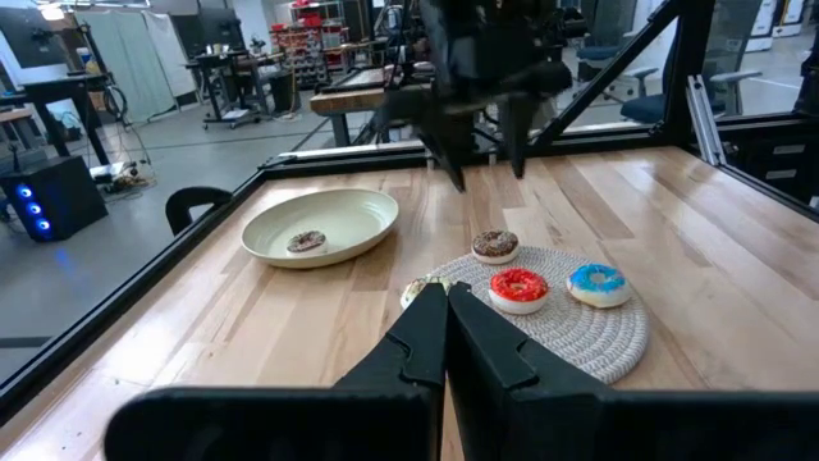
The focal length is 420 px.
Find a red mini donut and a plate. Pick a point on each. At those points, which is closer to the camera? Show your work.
Red mini donut: at (518, 286), depth ≈ 36.3 cm
Plate: at (351, 213), depth ≈ 59.8 cm
Comparison: 36.3 < 59.8
Closer: red mini donut
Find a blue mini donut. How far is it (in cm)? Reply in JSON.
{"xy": [595, 283], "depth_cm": 35.3}
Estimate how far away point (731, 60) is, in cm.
278.2
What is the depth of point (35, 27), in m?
3.352
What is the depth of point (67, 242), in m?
2.859
